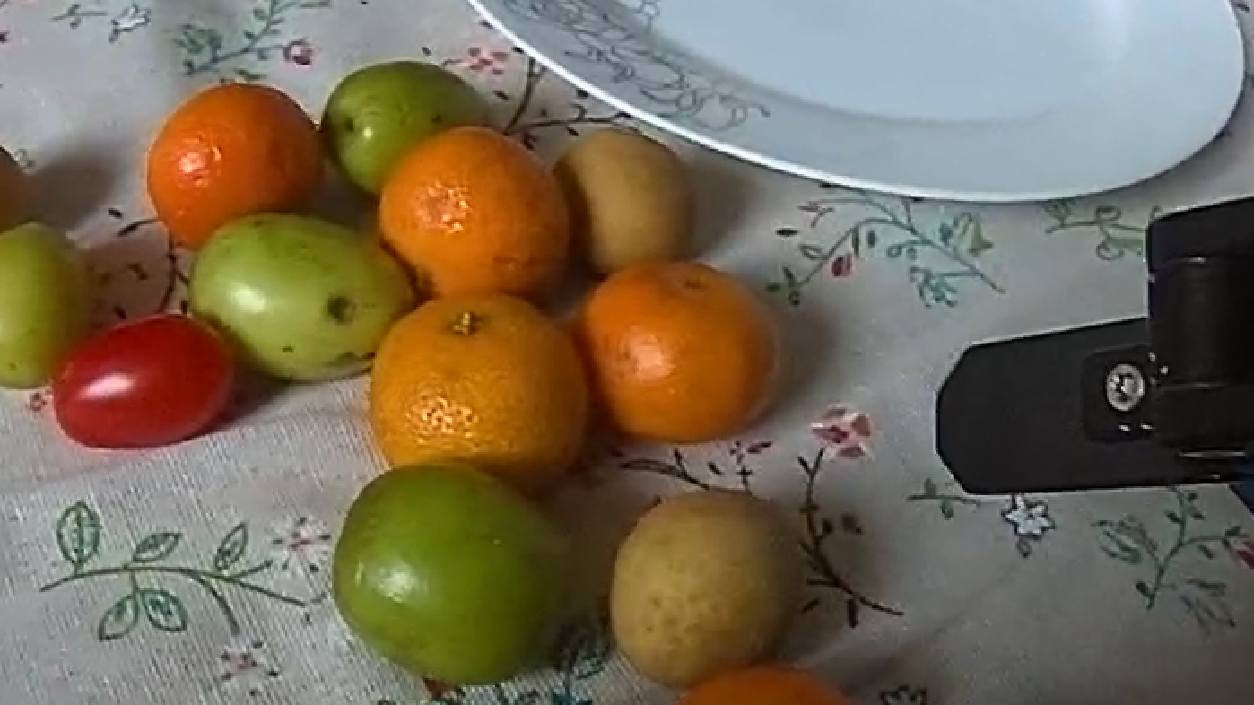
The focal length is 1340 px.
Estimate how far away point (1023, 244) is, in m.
0.267
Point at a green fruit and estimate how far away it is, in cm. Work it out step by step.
Position in the image: (449, 564)
Edges: (345, 521), (562, 629)
Apparent size = √((562 - 345)² + (629 - 521)²) = 242 px
True size ≈ 3.3 cm
Depth = focal length × true size / apparent size = 1340 × 3.3 / 242 = 18.3 cm
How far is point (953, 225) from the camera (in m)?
0.267
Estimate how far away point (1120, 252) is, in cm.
27.0
